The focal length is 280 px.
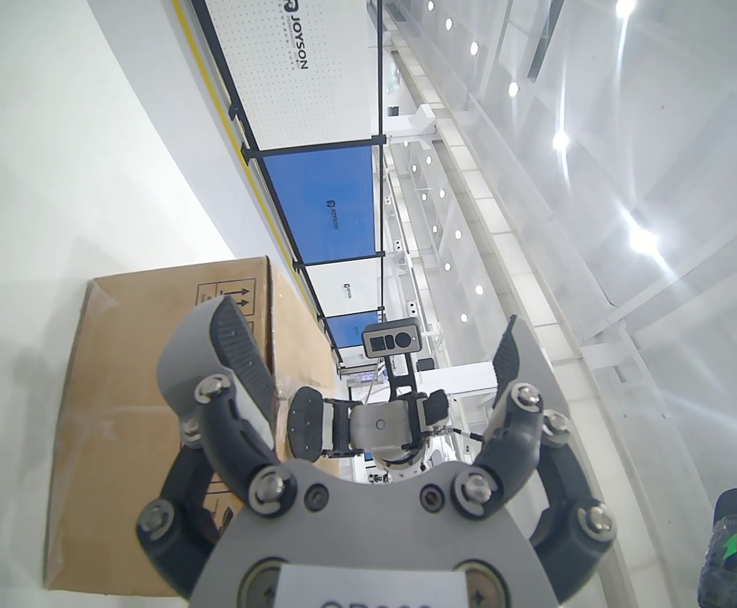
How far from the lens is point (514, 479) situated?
0.061 meters

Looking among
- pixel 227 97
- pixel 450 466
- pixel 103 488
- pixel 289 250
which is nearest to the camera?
pixel 450 466

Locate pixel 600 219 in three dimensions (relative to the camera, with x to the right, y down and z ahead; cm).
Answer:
(354.6, -133.1, 413.2)

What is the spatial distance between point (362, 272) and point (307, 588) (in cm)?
388.5

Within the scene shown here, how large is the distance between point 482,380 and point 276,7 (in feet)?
19.904

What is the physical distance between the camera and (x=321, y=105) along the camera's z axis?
2.061 m

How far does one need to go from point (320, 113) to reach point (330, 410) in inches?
97.40

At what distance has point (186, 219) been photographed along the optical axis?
0.385 meters

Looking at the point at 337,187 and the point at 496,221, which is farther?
the point at 496,221

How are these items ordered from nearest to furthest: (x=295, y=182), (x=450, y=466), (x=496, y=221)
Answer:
1. (x=450, y=466)
2. (x=295, y=182)
3. (x=496, y=221)

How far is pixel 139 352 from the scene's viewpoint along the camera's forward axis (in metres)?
0.214

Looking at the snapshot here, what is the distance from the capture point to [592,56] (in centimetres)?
343.4

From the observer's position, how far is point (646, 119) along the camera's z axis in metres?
2.996

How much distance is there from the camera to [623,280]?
12.951 feet

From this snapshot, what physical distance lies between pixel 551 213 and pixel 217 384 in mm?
6186

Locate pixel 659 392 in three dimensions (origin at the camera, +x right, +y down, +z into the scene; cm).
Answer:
(390.2, 120.8, 345.5)

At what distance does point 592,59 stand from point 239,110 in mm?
4756

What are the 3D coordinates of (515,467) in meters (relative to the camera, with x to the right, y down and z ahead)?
(0.034, 0.038, 0.063)

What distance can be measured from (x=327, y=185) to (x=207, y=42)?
4.294 ft

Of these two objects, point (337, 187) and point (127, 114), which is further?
point (337, 187)

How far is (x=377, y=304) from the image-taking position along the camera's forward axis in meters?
4.576

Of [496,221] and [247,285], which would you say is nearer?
[247,285]

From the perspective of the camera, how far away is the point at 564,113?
4159 mm
